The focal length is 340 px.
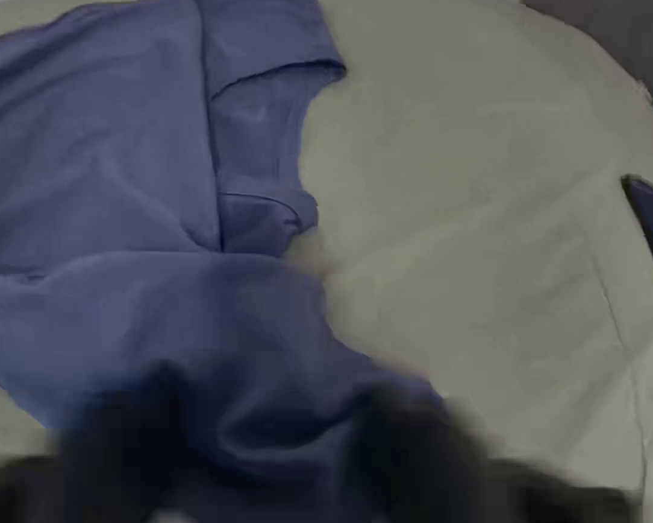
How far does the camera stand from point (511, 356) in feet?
0.503

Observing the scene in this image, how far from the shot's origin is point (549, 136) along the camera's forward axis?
0.895ft

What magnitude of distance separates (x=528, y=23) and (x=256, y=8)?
2.034 feet

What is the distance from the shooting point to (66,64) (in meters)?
0.204

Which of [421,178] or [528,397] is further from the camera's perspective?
[421,178]

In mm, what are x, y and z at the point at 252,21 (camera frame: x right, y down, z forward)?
(-65, -233, 273)

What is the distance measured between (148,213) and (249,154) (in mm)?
69

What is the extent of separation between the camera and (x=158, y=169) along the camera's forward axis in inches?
6.80

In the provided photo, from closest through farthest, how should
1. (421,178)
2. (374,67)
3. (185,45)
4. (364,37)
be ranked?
1. (421,178)
2. (185,45)
3. (374,67)
4. (364,37)

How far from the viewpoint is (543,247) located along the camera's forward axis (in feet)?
0.642

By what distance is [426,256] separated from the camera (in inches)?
6.77

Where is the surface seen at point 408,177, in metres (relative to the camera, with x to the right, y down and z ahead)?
(0.050, -0.049, 0.199)

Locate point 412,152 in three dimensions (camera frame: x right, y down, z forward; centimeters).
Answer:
(5.8, -6.9, 21.3)

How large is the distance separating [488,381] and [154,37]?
1.152 feet

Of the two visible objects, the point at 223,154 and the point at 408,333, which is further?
the point at 223,154

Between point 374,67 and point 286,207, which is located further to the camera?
point 374,67

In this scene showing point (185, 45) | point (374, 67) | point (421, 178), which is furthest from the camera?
point (374, 67)

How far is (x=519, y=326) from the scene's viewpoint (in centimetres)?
16.3

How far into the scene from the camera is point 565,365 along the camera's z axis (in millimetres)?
156

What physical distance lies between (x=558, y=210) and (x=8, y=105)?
0.441 m

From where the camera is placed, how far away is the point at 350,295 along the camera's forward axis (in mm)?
153

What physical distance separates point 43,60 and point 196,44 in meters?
0.157

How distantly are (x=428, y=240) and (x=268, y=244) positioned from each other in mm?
84
